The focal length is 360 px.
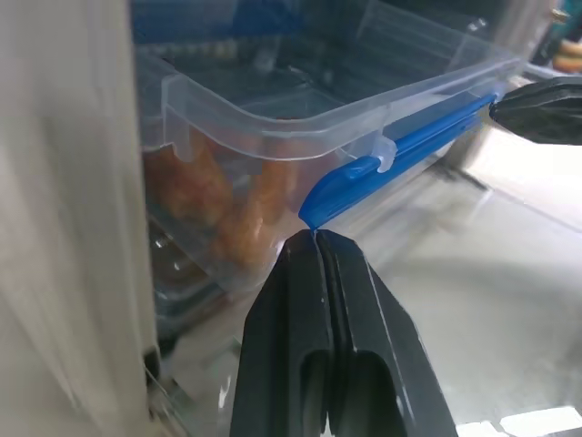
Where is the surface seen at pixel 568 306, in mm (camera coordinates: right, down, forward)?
(162, 50, 206)

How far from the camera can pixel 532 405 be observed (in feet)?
0.511

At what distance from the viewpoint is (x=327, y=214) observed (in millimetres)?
102

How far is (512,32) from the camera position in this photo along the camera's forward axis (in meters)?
0.213

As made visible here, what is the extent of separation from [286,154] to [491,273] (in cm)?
19.1

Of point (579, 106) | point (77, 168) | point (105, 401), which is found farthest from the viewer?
point (579, 106)

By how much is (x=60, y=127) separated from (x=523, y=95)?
208 millimetres

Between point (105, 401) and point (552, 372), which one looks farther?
point (552, 372)

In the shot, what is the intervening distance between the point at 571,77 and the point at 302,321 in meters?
0.203

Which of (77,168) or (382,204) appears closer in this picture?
(77,168)

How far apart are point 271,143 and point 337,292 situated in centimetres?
3.4

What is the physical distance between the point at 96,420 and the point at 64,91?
100 mm

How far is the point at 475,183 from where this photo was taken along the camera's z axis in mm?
294

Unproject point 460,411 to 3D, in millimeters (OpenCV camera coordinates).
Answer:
(71, 80, 149)

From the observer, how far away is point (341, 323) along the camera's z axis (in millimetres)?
61

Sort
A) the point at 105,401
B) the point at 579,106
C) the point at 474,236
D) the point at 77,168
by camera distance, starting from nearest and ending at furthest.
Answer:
the point at 77,168 → the point at 105,401 → the point at 579,106 → the point at 474,236

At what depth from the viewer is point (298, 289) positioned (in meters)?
0.068

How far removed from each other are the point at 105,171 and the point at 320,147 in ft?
0.150

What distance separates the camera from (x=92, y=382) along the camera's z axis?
10.4 cm

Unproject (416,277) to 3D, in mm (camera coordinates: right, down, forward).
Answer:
(72, 33, 205)

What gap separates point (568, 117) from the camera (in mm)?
171

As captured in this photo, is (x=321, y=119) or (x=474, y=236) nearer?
(x=321, y=119)

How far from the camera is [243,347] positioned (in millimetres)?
62
